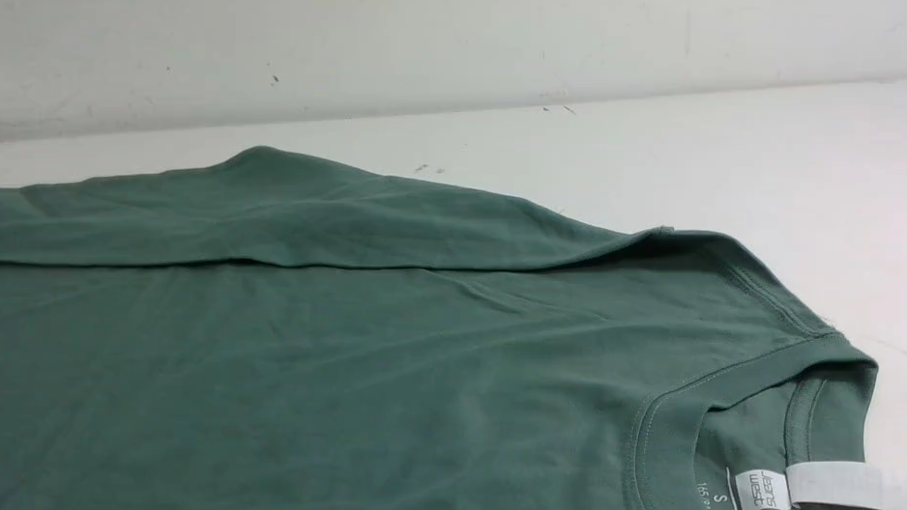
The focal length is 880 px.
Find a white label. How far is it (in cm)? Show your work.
Location: (760, 483)
Opposite edges: (738, 495), (787, 487)
Span in the image = √((787 - 738)² + (495 - 487)²) = 50 px
Physical span ≈ 1.7 cm
Distance = focal length × physical span / span in the image = 880 × 1.7 / 50 = 29.9 cm
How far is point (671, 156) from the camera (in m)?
0.62
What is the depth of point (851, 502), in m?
0.29
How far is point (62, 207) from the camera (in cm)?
59.1
